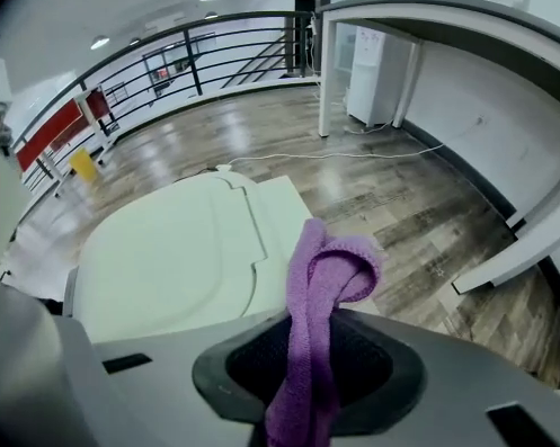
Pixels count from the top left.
### How long would a straight line from pixel (169, 144) to pixel (432, 230) be? Answer in centimeters. Return JSON.
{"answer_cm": 184.1}

### Looking at this photo, what's the depth of pixel (425, 136)? Answer in centimeters. Return JSON.
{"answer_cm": 89.4}

### How far back from the lens is pixel (307, 238)? Answer in centimeters. Return JSON.
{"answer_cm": 11.7}

### Depth to pixel (432, 230), please. Answer in centimeters. Return JSON.
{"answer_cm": 53.9}

### Let me know the depth of pixel (411, 337). Answer in centimeters. Return JSON.
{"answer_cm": 5.1}

### From the camera, how far is pixel (175, 195)? Answer in centimeters. Return JSON.
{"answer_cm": 18.8}

### What distance is there between pixel (175, 195) and pixel (425, 136)? Answer in centimeters. Return JSON.
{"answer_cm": 148.9}

